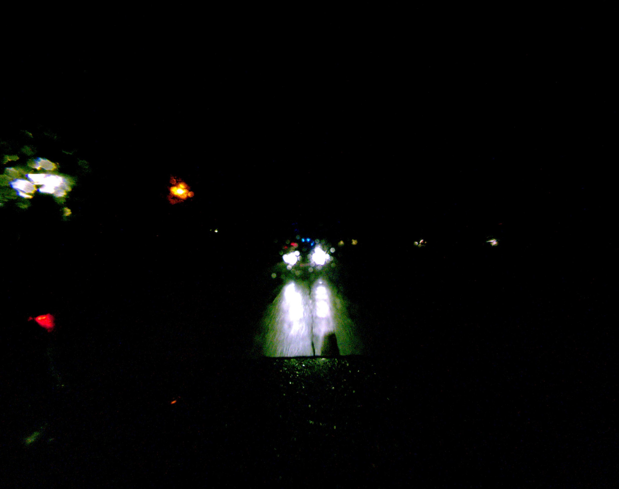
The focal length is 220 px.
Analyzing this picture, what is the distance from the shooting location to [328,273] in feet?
38.2

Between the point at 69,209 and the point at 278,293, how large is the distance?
1749 inches

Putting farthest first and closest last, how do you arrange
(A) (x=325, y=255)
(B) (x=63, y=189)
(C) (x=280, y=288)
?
1. (B) (x=63, y=189)
2. (A) (x=325, y=255)
3. (C) (x=280, y=288)

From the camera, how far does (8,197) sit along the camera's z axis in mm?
29714

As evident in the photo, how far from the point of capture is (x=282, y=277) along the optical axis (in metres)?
11.3

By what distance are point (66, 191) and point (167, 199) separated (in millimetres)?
19550

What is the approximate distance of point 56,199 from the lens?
3350 cm

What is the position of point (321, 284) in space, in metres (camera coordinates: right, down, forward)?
(0.42, 1.54, 8.89)

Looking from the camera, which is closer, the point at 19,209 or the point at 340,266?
the point at 340,266

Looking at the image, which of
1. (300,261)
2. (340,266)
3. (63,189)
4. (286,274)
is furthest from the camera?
(63,189)

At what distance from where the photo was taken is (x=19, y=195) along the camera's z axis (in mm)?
29978

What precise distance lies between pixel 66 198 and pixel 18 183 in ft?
16.4

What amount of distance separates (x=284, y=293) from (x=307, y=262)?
374cm

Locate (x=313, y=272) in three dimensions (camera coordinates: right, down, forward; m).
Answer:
(0.15, 1.52, 12.98)

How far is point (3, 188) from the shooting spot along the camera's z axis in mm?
29737

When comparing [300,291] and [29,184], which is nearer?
[300,291]

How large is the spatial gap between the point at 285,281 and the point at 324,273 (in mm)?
2744

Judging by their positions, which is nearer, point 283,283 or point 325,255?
point 283,283

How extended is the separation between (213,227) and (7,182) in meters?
32.4

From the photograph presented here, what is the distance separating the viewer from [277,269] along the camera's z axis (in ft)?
49.2

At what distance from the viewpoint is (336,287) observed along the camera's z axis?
8100mm

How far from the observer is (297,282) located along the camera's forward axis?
1097 centimetres

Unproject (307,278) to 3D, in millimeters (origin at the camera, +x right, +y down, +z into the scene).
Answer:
(-179, 1596, 10998)
